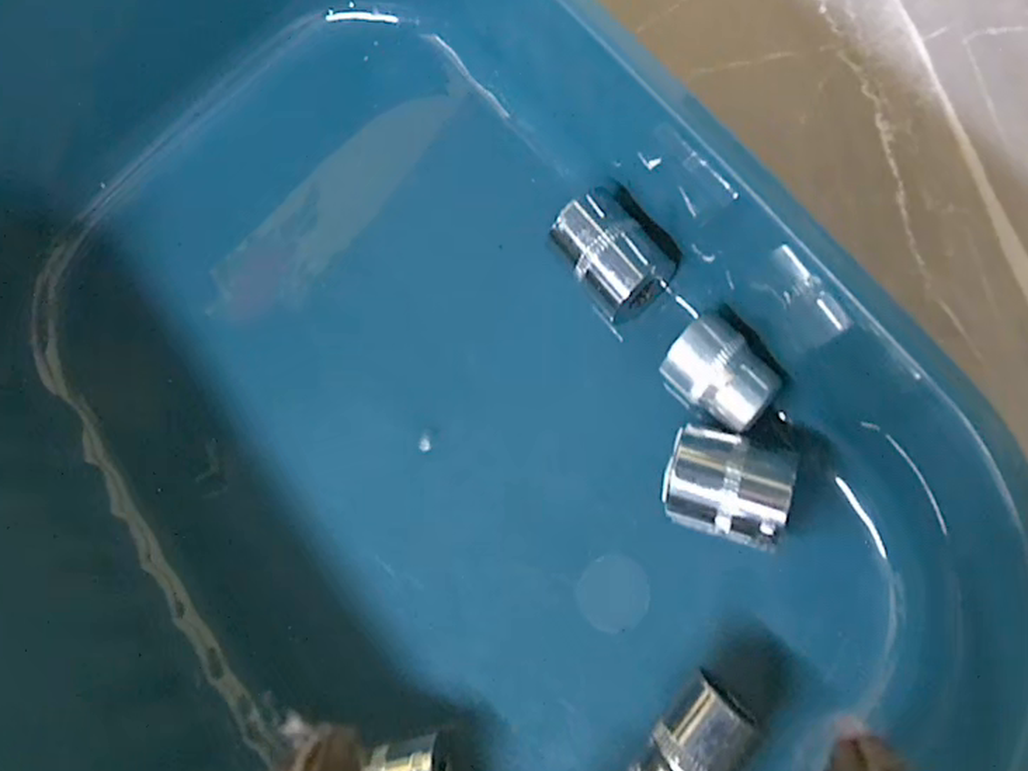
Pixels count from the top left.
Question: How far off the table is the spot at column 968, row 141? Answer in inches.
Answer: ~0.0 in

